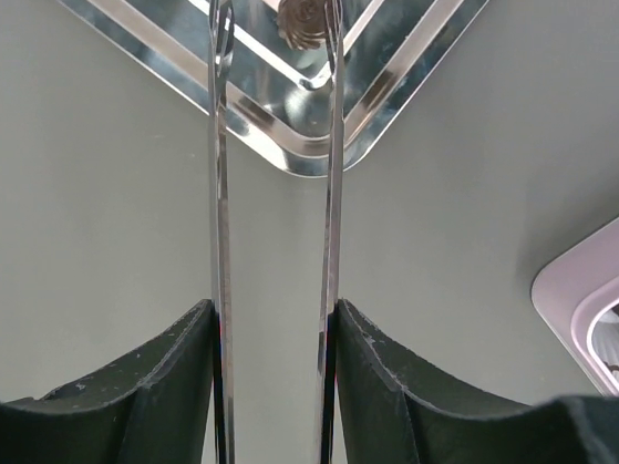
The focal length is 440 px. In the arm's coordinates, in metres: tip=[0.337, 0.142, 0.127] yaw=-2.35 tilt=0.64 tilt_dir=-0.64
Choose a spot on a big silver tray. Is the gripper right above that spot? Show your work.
Big silver tray: pixel (402, 23)
Where the gripper would land: (295, 238)
Gap right in the image ≈ 0.052 m
Gap up in the image ≈ 0.115 m
Image right, in the arm's axes = (cos(yaw), sin(yaw)) = (cos(-2.35), sin(-2.35)) = (-0.703, -0.711)
Image up, in the arm's axes = (-sin(yaw), cos(yaw)) = (0.711, -0.703)
Move = gap right * image right + gap up * image up = 0.052 * (-0.703, -0.711) + 0.115 * (0.711, -0.703) = (0.045, -0.118) m
New position = tip + move = (0.337, 0.142) + (0.045, -0.118) = (0.382, 0.024) m
Length of the move = sqrt(0.045^2 + (-0.118)^2) = 0.126 m
Lined up (within 0.02 m)? 0.126 >= 0.02, so no
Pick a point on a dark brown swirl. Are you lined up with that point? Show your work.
Dark brown swirl: pixel (301, 8)
Where the gripper would land: (295, 238)
Gap right in the image ≈ 0.001 m
Gap up in the image ≈ 0.122 m
Image right, in the arm's axes = (cos(yaw), sin(yaw)) = (cos(-2.35), sin(-2.35)) = (-0.703, -0.711)
Image up, in the arm's axes = (-sin(yaw), cos(yaw)) = (0.711, -0.703)
Move = gap right * image right + gap up * image up = 0.001 * (-0.703, -0.711) + 0.122 * (0.711, -0.703) = (0.086, -0.086) m
New position = tip + move = (0.337, 0.142) + (0.086, -0.086) = (0.423, 0.056) m
Length of the move = sqrt(0.086^2 + (-0.086)^2) = 0.122 m
Lined up (within 0.02 m)? 0.122 >= 0.02, so no
